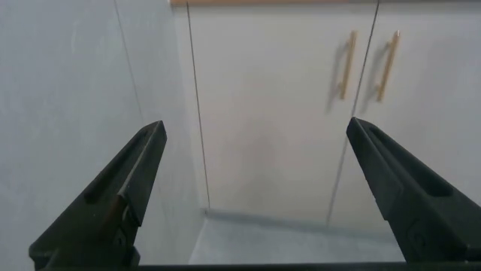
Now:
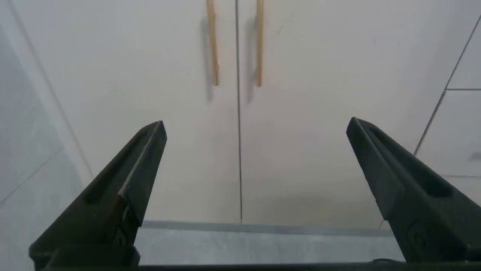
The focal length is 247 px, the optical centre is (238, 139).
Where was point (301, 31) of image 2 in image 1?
[419, 57]
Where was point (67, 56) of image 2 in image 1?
[223, 73]
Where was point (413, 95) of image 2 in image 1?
out of view
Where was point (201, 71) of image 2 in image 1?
[329, 87]
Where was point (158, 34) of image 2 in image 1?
[301, 57]
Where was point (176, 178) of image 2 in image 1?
[282, 177]
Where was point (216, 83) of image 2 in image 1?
[342, 98]
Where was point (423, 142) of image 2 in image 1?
out of view
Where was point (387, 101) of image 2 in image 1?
out of view
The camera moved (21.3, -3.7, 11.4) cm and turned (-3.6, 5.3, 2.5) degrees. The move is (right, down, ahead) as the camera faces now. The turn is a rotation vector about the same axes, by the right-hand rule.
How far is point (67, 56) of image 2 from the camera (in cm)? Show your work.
In image 1: (223, 73)
Lens distortion: small
With the camera's turn undone = (223, 73) rotated by (3.6, -5.3, -2.5) degrees = (196, 57)
Parallax in x = 196 - 67 = 129 px
Pixels from centre = 196 - 238 = -42 px
Depth = (focal length * move right - pixels from centre * move ahead) / parallax = (247 * 21.3 - (-42) * 11.4) / 129 = (5261.1 - (-478.8)) / 129 = 5739.9 / 129 = 44.5 cm
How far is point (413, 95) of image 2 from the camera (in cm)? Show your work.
In image 1: out of view, so can't triangulate
Depth by eye ~ 47.0 cm
